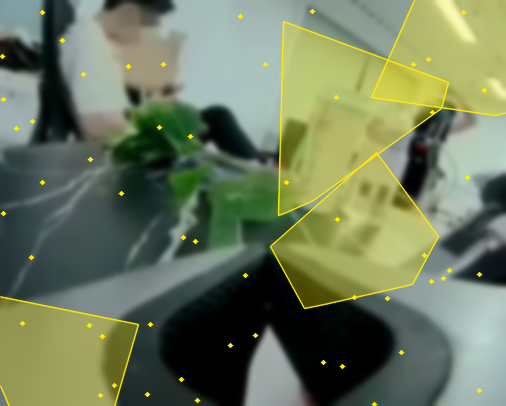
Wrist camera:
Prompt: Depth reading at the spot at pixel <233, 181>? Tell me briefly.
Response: The spot at pixel <233, 181> sits about 0.35 m away.

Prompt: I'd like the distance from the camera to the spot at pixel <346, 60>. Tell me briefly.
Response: It's roughly 3.86 m from the lens.

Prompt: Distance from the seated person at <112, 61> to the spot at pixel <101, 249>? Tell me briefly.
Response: Roughly 0.90 m.

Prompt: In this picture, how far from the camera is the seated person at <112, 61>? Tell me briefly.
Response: The seated person at <112, 61> sits about 0.85 m away.

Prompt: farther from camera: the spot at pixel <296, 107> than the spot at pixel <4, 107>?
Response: Yes

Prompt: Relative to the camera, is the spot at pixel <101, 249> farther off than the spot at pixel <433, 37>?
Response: No

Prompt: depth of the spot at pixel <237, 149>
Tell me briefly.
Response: Looks like 1.25 m.

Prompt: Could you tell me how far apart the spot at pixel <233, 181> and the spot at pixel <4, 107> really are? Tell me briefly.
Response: Straight line: 2.46 m.

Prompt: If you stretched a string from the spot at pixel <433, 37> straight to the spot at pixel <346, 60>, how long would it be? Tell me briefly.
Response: I get 1.48 m.

